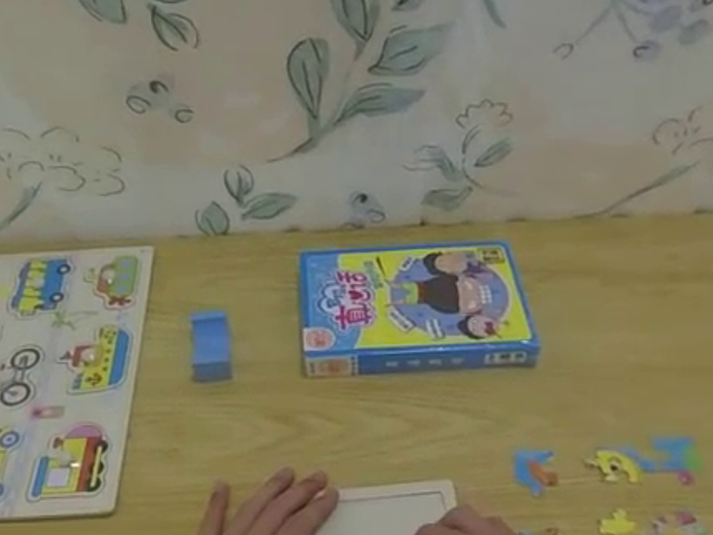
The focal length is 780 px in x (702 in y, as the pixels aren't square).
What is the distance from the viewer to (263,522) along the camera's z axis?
0.536 m

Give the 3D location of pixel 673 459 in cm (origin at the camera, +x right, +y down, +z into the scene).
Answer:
(23.3, 15.7, 60.1)

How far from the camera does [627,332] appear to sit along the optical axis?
68.6 centimetres

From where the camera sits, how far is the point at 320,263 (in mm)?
708

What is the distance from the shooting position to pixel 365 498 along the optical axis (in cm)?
56.7

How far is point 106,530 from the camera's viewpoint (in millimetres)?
555

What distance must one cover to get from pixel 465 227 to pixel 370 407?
250 mm

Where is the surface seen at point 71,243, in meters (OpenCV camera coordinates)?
(-0.291, -0.028, 0.778)

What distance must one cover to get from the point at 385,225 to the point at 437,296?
0.441ft

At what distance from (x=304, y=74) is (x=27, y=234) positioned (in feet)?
1.134

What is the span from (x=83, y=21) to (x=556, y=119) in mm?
398

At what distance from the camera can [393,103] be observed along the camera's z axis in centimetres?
65.4

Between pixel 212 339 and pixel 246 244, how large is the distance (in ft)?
0.499

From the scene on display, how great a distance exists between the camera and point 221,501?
0.569 meters

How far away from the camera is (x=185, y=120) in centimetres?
65.0

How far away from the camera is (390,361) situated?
2.130ft

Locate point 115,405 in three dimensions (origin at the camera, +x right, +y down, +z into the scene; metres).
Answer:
(-0.196, 0.125, 0.628)
